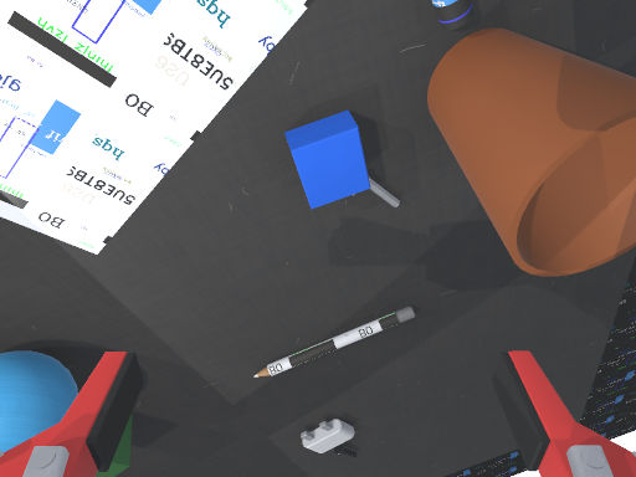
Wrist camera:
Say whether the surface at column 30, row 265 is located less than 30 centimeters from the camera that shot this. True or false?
true
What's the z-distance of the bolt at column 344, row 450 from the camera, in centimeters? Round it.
It's about 49 centimeters away.
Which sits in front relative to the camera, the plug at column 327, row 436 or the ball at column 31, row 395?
The ball, I think.
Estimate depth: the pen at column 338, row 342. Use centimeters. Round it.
Close to 34 centimeters.
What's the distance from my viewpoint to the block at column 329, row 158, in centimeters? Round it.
Roughly 22 centimeters.
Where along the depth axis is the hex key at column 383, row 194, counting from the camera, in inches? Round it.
The depth is 10 inches.
